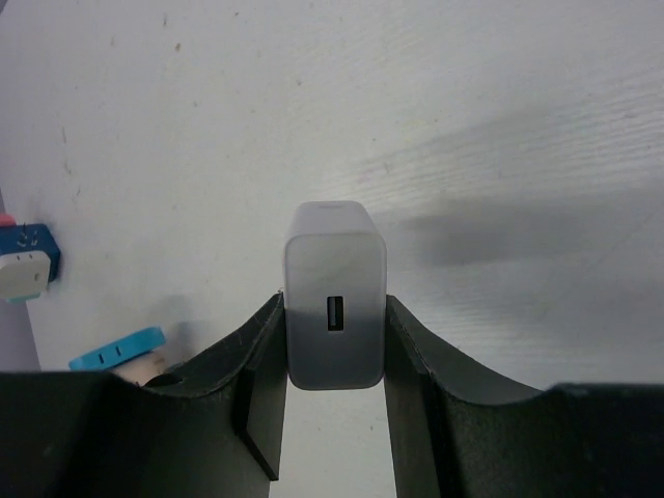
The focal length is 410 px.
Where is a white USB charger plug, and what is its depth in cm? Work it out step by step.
Position in the image: (334, 301)
Endpoints: (284, 295), (385, 295)
Size in the image = 385 − 284 = 101 px
True size ≈ 3.0 cm
Depth = focal length × true size ÷ size in the image = 410 × 3.0 ÷ 101 = 12.2 cm
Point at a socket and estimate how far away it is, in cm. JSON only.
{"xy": [146, 365], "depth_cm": 32.1}
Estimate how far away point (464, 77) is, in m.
0.182
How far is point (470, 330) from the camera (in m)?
0.199
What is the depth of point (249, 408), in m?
0.077
